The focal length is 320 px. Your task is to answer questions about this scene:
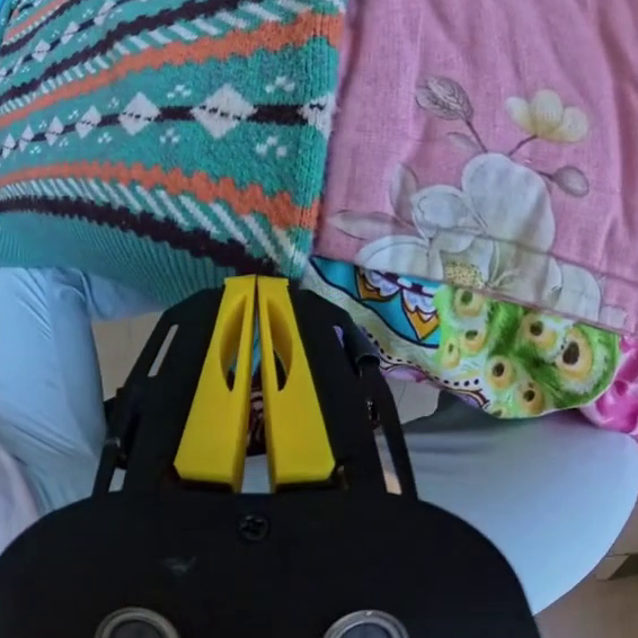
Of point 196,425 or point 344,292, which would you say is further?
point 344,292

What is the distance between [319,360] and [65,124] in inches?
12.47

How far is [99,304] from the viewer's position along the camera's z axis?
422 mm

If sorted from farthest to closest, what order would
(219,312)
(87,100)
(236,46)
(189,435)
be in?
(87,100), (236,46), (219,312), (189,435)

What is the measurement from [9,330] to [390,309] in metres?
0.450

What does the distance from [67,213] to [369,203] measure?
0.861 ft

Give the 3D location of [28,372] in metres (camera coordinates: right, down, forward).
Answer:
(-0.341, 0.079, 0.274)

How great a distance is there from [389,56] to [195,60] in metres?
0.120

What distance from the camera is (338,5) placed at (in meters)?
0.113

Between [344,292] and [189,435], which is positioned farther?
[344,292]

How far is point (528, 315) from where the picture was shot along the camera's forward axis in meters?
0.149

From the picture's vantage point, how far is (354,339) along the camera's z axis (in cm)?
9.4

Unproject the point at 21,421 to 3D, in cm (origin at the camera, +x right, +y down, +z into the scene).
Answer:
(-31.7, 12.9, 24.1)

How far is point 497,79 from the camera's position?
113 millimetres

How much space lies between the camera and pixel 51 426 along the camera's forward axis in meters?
0.258

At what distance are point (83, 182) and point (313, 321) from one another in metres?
0.239

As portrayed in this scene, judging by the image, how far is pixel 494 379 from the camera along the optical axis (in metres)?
0.176

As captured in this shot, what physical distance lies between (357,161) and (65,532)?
16.7 cm

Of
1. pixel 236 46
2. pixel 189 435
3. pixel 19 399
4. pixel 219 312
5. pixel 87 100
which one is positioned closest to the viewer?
pixel 189 435

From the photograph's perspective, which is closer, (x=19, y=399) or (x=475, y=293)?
(x=475, y=293)

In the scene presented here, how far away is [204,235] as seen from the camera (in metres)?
0.170

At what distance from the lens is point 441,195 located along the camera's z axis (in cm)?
13.6

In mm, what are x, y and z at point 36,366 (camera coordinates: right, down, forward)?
(-337, 72, 284)
